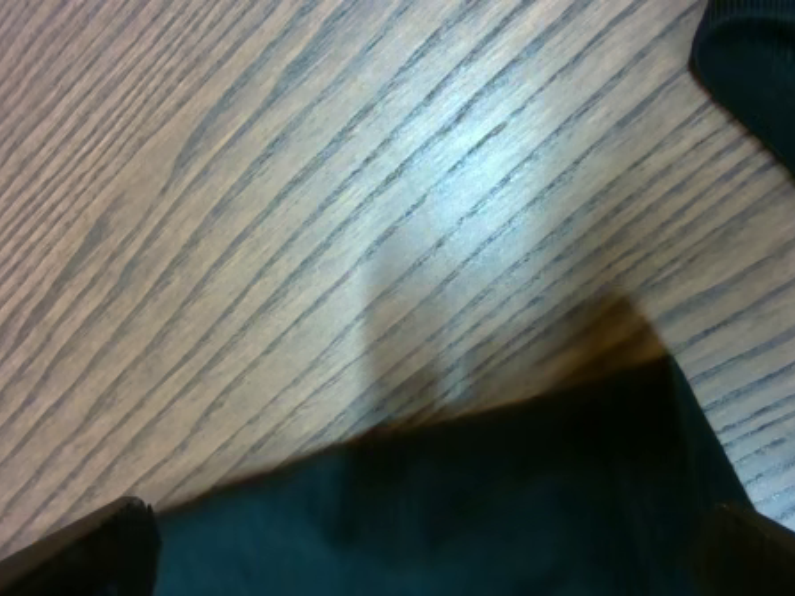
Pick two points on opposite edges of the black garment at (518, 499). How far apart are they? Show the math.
Real size ≈ 16.6 cm
Opposite edges: (208, 499), (746, 499)
Apparent size = 746 − 208 = 538 px
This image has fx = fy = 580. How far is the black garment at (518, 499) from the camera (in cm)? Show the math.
Distance = focal length × real size / apparent size = 580 × 16.6 / 538 = 17.9 cm
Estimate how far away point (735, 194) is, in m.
0.14
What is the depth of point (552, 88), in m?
0.15
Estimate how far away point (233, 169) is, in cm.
17.1
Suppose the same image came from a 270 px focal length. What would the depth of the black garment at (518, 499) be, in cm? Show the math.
Distance = focal length × real size / apparent size = 270 × 16.6 / 538 = 8.3 cm
